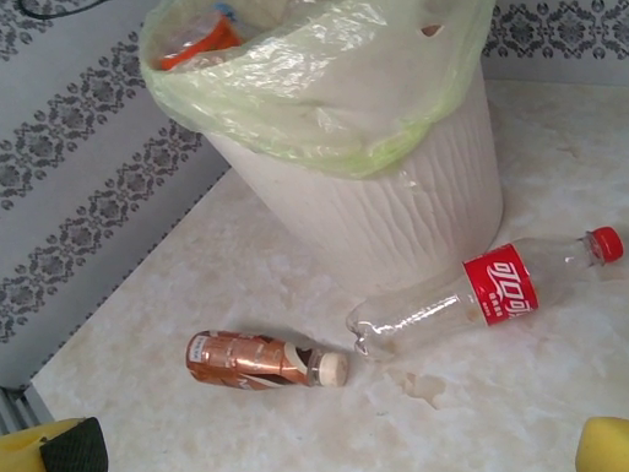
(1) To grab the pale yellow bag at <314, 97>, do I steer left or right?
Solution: left
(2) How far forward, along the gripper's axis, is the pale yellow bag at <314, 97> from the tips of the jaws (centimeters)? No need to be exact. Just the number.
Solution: 23
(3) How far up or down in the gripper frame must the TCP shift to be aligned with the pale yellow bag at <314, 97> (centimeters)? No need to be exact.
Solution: up: 3
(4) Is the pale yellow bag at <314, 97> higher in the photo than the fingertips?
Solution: yes
